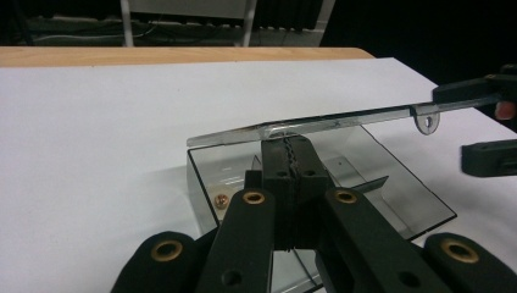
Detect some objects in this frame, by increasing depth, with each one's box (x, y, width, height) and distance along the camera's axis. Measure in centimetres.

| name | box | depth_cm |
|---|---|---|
| small brass nut | [215, 194, 14, 16] | 21.0 |
| white paper sheet | [0, 59, 517, 234] | 22.5 |
| clear plastic box | [188, 126, 268, 166] | 29.1 |

